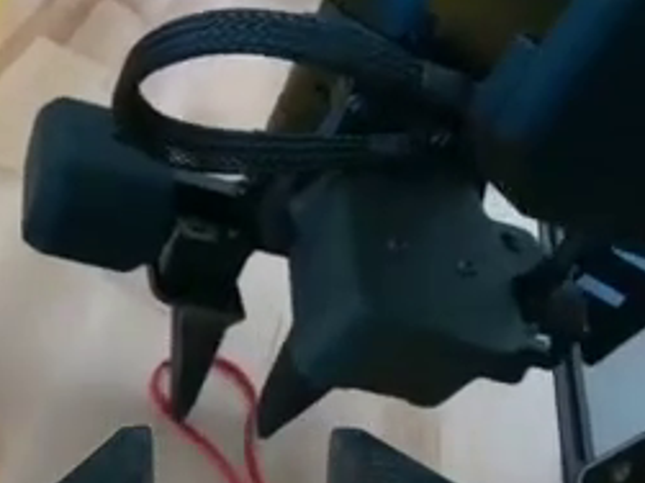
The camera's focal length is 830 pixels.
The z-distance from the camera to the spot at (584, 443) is 0.426 meters.
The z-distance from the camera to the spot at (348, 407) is 0.355 meters.
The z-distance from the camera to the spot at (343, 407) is 0.354 meters.
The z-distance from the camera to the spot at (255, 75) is 0.513 meters.
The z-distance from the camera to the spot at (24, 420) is 0.263 meters.
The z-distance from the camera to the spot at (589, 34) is 0.150 meters.
